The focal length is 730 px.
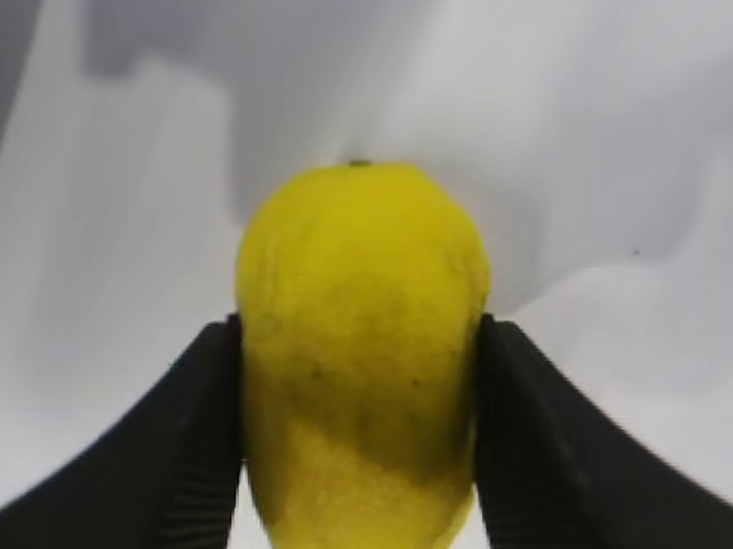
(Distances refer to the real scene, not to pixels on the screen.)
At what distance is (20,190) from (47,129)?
0.014 meters

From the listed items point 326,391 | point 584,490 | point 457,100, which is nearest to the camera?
point 584,490

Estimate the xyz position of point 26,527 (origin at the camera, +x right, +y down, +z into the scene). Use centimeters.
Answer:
(-3.1, 2.3, 6.9)

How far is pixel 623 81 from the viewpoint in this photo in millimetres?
132

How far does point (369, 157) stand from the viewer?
5.50 inches

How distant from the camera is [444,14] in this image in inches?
5.27

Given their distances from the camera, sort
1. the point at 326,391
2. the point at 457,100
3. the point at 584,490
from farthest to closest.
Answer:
the point at 457,100 > the point at 326,391 > the point at 584,490

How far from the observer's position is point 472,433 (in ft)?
0.389

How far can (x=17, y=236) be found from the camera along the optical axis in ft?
0.488

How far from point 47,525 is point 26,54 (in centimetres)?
10.5

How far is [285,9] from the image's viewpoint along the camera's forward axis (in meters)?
0.137

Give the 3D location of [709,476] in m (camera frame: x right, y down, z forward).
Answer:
(0.065, 0.038, 0.144)

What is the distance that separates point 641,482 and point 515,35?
87 millimetres

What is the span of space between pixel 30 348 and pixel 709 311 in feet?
0.439

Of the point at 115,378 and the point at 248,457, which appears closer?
the point at 248,457

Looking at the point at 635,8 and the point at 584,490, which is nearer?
the point at 584,490

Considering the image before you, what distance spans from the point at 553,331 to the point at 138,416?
0.082 meters

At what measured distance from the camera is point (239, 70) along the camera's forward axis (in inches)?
5.48

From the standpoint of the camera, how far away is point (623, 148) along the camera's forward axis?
13.4cm

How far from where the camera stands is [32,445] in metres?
0.157

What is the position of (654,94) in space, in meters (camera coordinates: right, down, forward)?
(0.052, -0.033, 0.132)

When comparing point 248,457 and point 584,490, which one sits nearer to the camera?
point 584,490

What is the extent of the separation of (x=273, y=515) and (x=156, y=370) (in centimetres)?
5.1
